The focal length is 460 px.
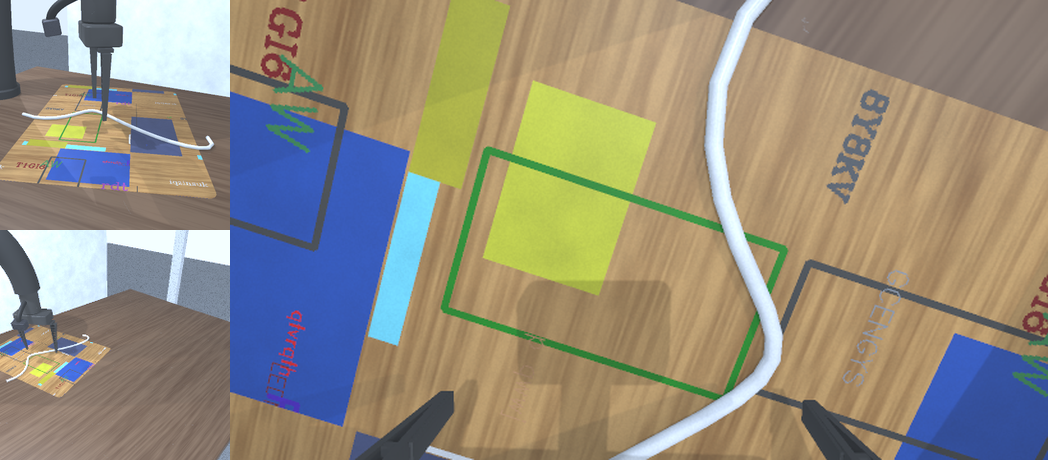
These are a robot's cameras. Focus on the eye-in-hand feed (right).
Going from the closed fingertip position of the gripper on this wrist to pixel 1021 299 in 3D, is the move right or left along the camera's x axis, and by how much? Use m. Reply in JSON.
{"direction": "right", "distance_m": 0.140}

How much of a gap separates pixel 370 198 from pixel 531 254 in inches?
2.38

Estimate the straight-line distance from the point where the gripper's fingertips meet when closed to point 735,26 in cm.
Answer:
12.3

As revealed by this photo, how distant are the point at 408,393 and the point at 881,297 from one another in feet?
0.588

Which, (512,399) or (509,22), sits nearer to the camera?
(509,22)

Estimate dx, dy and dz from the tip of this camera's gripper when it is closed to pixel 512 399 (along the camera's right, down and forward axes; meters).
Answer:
(-0.045, 0.011, 0.034)

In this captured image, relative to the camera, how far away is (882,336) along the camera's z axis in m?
0.167

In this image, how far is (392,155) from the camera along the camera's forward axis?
15.9 centimetres

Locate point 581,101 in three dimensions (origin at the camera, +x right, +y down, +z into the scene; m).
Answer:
(-0.019, -0.044, 0.155)

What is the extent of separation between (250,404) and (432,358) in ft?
0.246

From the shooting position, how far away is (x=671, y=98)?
0.506 ft

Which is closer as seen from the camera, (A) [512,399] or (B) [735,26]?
(B) [735,26]

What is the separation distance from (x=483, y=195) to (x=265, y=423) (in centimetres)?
12.7

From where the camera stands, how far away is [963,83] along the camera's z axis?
152mm

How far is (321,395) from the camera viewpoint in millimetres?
175

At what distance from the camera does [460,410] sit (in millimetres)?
175

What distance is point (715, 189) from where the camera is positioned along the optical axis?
0.154 meters

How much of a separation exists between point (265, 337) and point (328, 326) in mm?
25

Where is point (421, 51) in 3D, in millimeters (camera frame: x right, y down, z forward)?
(-73, -60, 153)

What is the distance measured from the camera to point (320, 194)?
0.162 meters

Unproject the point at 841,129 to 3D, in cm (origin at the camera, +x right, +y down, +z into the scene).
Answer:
(6.9, -3.4, 15.5)

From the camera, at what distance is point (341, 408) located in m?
0.176

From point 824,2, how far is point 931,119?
0.053 m
